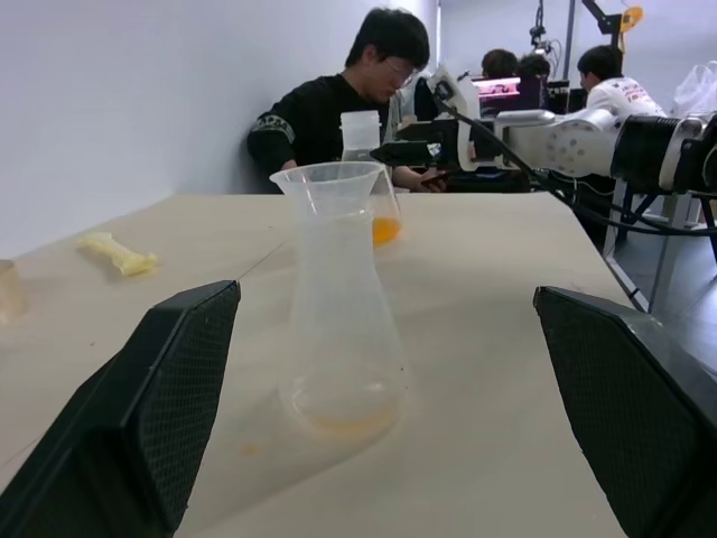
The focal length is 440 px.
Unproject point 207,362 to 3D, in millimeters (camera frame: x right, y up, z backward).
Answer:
(-27, -17, -79)

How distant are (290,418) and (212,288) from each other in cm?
19.3

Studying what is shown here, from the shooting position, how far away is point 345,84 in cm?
111.3

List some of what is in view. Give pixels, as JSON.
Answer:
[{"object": "funnel", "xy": [328, 185]}]

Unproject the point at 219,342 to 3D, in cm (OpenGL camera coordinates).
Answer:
(-2.7, -1.5, -8.5)

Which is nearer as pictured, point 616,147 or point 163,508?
point 163,508

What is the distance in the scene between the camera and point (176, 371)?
6.6 centimetres

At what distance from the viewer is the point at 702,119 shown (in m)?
0.330

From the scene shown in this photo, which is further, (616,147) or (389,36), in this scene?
(389,36)

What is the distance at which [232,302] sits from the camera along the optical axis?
95mm

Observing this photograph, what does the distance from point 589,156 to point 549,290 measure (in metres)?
0.344

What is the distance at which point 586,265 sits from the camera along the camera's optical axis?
17.97 inches

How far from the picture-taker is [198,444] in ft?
0.246

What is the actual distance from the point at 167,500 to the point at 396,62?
1.099m

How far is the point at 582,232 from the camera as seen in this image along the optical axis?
1.835ft

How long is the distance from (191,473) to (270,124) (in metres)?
1.083

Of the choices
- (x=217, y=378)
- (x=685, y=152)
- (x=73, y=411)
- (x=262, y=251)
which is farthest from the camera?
(x=262, y=251)

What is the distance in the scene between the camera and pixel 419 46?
1006 millimetres
